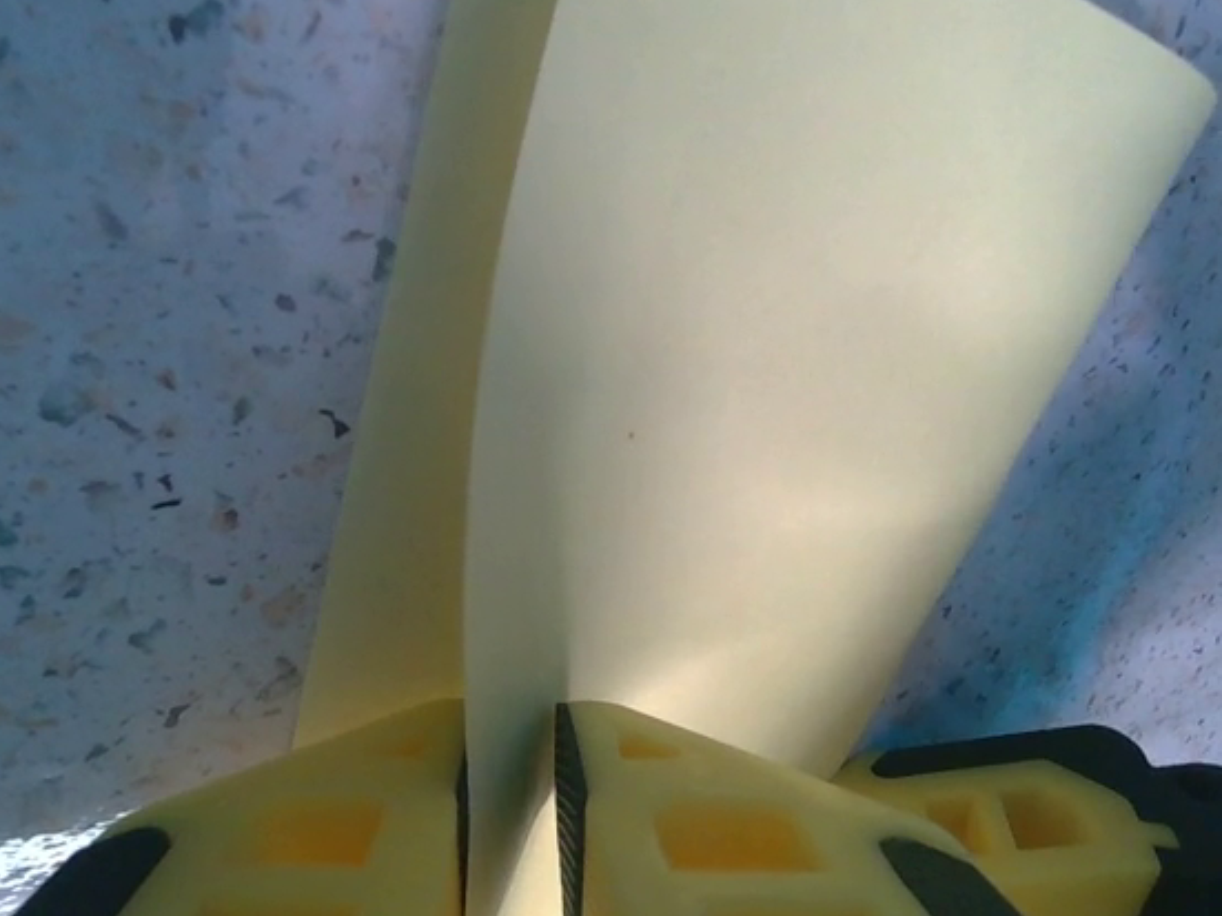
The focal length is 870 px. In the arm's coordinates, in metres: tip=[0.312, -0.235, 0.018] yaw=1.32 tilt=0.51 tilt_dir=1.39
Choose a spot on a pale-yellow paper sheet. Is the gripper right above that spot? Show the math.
Pale-yellow paper sheet: at (750, 285)
Where the gripper would land: (523, 739)
Gap right in the picture ~ 0.031 m
Gap up in the picture ~ 0.045 m
Picture right, in the arm's axes = (cos(yaw), sin(yaw)) = (cos(1.32), sin(1.32)) = (0.248, 0.969)
Picture up, in the arm's axes = (-sin(yaw), cos(yaw)) = (-0.969, 0.248)
Move = gap right * picture right + gap up * picture up = 0.031 * (0.248, 0.969) + 0.045 * (-0.969, 0.248) = (-0.036, 0.041) m
Target = tip + move = (0.312, -0.235) + (-0.036, 0.041) = (0.276, -0.194) m
Distance to move = sqrt((-0.036)**2 + 0.041**2) = 0.055 m
Lined up (within 0.02 m)? 0.055 >= 0.02, so no
